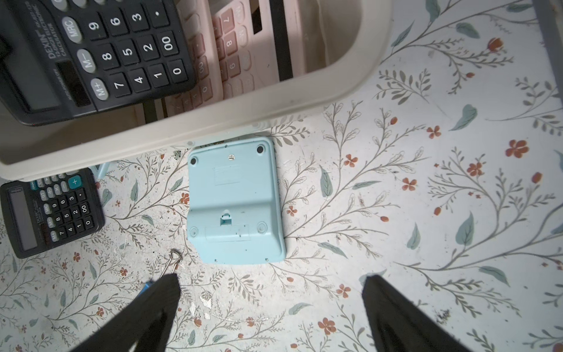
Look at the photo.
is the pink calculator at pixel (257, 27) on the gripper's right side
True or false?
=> false
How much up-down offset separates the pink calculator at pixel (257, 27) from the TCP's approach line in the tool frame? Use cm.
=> 11.9 centimetres up
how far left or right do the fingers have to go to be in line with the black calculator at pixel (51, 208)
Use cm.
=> 36.5 centimetres to the left
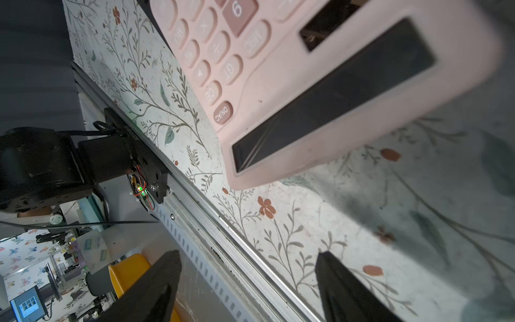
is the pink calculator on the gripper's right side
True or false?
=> true
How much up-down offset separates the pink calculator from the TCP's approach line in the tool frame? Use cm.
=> 8.3 centimetres up
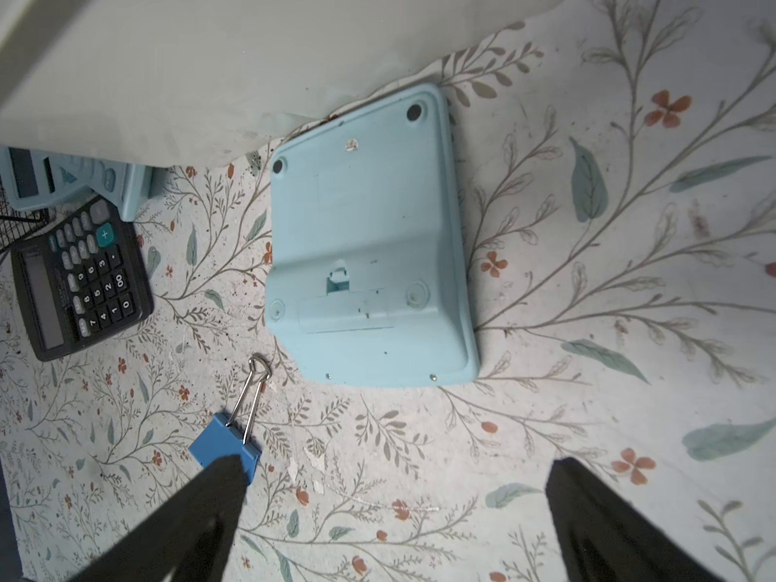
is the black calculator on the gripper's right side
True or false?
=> false
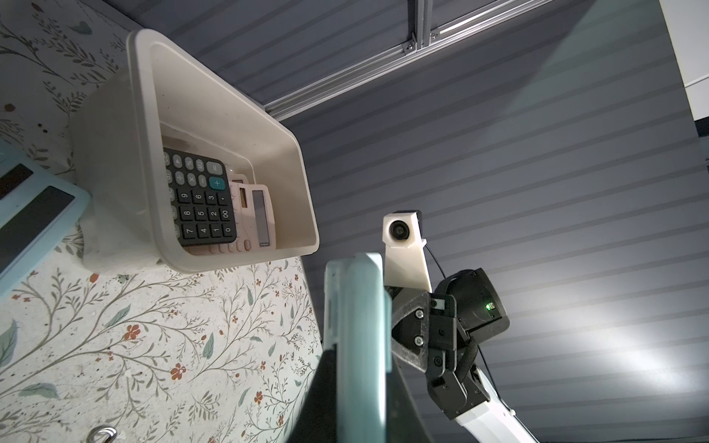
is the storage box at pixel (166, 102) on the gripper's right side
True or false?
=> false
